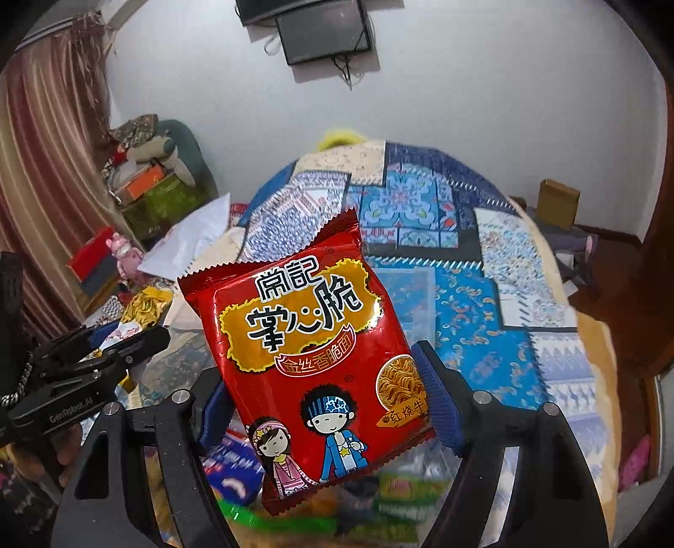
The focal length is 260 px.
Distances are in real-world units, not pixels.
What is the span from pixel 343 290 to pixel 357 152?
0.496 metres

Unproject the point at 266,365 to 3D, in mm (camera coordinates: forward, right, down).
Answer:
(87, -23, 30)

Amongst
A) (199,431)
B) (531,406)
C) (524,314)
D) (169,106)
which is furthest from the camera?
(169,106)

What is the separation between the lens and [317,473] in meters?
0.071

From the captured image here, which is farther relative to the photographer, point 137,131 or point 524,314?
point 137,131

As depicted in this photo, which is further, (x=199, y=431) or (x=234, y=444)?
(x=234, y=444)

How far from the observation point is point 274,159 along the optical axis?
1.337 m

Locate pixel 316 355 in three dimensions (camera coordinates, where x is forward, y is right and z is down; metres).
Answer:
(0.090, -0.005, 0.027)

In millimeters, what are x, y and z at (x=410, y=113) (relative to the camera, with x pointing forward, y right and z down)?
(983, 372, -765)

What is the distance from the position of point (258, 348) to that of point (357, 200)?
0.384 metres

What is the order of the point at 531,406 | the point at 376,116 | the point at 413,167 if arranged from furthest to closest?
the point at 376,116
the point at 413,167
the point at 531,406

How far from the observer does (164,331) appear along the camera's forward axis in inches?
6.00

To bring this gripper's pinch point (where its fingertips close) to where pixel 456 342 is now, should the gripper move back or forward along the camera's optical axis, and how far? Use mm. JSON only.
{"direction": "forward", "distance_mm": 105}

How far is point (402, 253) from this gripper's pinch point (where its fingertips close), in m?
0.282

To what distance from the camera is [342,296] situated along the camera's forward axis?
0.320ft

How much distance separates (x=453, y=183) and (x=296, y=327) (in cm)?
47.1

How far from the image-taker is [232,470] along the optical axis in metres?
0.148

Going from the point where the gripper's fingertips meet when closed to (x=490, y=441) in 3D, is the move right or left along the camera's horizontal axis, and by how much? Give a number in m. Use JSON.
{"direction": "right", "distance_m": 0.042}

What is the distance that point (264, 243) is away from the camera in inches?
17.49

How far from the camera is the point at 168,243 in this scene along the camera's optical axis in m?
0.907

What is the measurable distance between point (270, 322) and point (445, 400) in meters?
0.066

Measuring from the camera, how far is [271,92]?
105.0 centimetres

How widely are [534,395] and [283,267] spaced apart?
0.774 feet

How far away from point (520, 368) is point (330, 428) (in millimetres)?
216

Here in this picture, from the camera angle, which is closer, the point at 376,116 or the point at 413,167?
the point at 413,167

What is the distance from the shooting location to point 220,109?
45.55 inches

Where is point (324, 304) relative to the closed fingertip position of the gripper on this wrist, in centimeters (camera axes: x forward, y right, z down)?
(-3.3, -0.3, -2.7)
